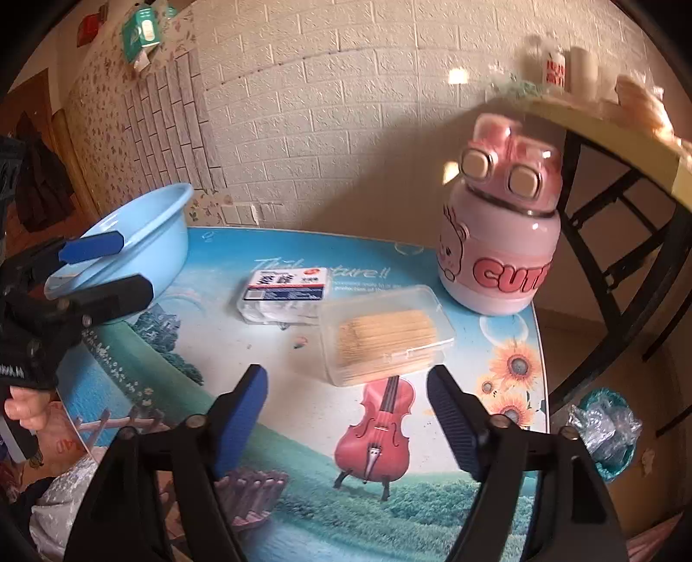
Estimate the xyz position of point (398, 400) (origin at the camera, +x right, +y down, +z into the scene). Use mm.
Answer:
(35, 70, 168)

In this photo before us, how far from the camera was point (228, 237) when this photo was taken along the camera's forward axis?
356 mm

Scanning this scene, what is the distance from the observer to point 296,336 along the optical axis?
21.5 cm

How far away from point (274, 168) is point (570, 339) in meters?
1.259

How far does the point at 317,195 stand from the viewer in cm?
79.6

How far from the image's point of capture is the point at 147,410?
0.528 ft

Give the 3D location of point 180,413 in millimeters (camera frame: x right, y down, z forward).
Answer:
(-130, 91, 162)

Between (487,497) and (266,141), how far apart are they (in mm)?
896

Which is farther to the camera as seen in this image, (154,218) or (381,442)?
(154,218)

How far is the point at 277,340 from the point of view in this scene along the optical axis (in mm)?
213

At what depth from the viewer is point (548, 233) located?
0.149m

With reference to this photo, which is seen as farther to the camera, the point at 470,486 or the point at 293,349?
the point at 293,349

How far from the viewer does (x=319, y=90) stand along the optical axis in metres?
0.546

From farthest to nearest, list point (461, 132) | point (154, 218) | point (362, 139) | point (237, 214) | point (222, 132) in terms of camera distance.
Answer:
point (237, 214)
point (222, 132)
point (362, 139)
point (461, 132)
point (154, 218)

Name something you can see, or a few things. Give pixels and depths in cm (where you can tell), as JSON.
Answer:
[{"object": "plastic bag", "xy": [606, 428]}, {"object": "basin", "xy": [138, 242], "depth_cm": 19.7}, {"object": "toothpick box", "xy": [385, 332], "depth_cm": 19.9}, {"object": "labelled box", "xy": [285, 293], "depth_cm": 21.7}]

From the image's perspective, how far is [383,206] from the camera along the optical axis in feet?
2.465

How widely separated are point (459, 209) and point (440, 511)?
0.206 meters

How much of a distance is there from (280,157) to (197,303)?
65.5cm
